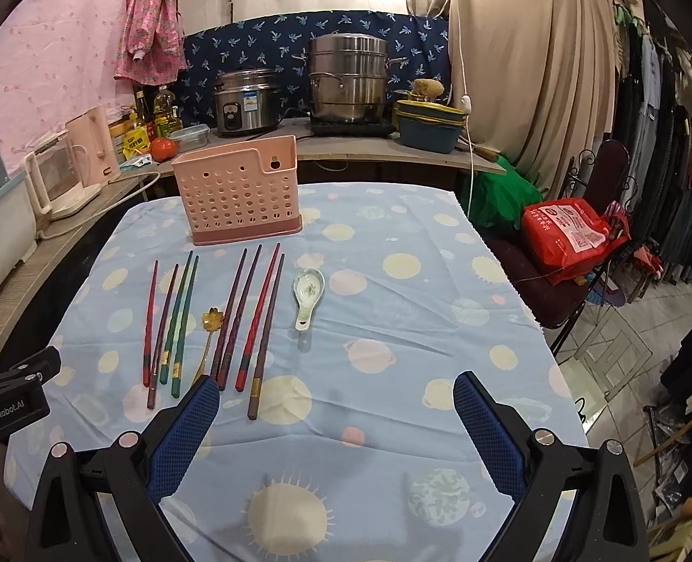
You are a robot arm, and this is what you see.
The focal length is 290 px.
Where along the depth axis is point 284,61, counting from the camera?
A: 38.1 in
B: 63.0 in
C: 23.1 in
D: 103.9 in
A: 38.1 in

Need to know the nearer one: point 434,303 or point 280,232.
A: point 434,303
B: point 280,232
A: point 434,303

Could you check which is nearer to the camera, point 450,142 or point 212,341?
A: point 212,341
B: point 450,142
A: point 212,341

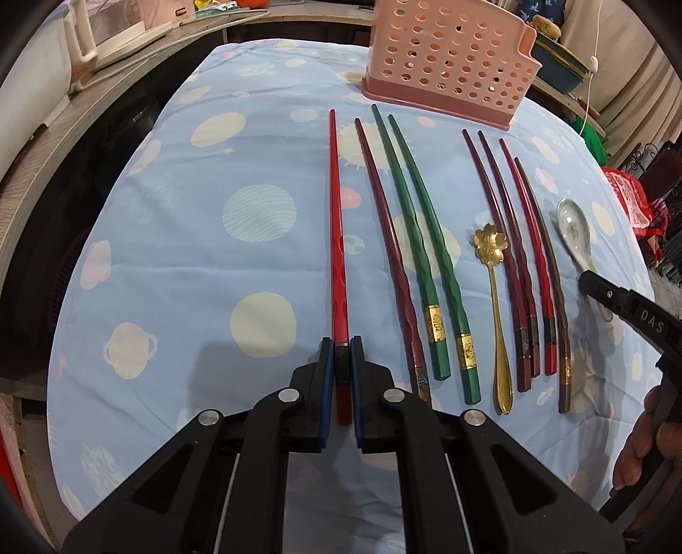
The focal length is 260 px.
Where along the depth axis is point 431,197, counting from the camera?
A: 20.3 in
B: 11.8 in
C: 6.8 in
C: 6.8 in

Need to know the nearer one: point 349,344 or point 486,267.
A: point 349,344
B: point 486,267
A: point 349,344

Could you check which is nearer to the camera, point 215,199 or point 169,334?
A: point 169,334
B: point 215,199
A: point 169,334

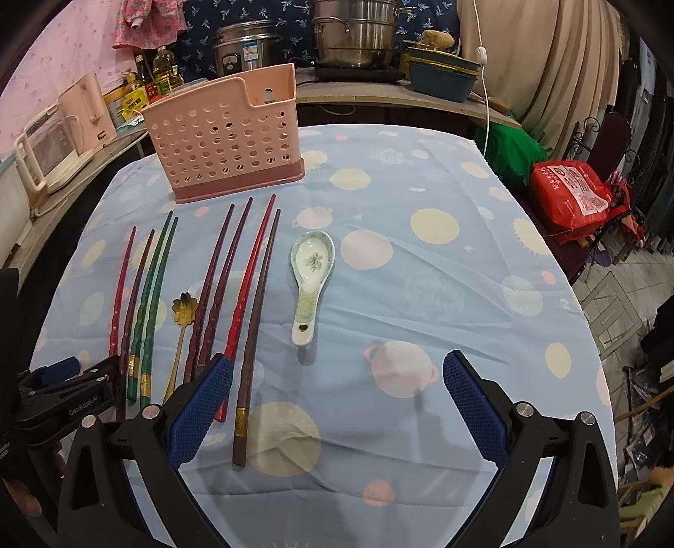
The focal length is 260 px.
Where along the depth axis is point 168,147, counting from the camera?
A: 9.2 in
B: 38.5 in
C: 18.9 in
A: 9.2 in

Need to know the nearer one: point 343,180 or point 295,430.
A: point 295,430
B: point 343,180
A: point 295,430

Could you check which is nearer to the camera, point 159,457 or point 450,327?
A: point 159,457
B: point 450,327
A: point 159,457

